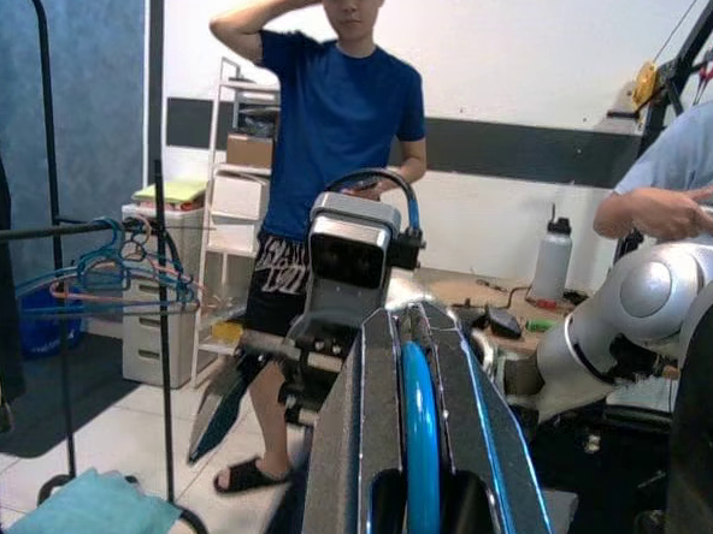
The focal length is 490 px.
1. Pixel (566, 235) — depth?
122.8 cm.
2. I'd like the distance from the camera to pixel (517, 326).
101.3 cm.
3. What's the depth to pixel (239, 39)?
106.4 cm.
